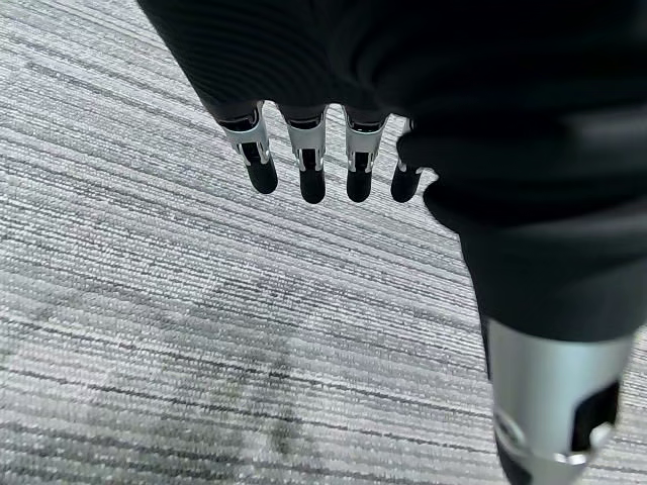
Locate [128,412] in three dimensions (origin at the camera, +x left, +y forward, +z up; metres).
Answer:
(0.115, 0.181, -0.087)

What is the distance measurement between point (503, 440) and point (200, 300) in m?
0.208

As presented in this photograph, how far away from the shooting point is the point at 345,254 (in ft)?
1.036

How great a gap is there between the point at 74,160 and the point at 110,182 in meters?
0.034

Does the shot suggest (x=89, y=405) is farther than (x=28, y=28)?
No

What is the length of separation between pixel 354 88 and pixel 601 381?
8.6 cm

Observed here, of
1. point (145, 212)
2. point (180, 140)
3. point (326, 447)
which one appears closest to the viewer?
point (326, 447)

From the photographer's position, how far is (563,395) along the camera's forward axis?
0.064 metres

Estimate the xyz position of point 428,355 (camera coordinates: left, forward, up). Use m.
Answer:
(-0.087, 0.284, -0.085)

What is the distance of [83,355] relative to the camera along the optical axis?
0.614ft

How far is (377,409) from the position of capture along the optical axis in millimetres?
238

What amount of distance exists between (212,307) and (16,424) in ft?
0.378

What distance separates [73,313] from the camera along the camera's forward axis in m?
0.197

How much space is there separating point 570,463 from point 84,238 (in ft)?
0.924

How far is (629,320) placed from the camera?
5.6 centimetres

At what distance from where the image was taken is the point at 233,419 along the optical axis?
199 millimetres

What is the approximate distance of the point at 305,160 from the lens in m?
0.166

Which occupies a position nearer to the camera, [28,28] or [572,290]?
[572,290]

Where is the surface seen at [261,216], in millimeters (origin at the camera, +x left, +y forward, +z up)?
(66, 301, 42)

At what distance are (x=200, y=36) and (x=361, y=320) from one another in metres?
0.237

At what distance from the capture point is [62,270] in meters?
0.208

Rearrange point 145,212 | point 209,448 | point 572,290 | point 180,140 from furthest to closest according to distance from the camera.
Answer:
point 180,140 > point 145,212 > point 209,448 > point 572,290

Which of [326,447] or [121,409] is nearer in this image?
[121,409]
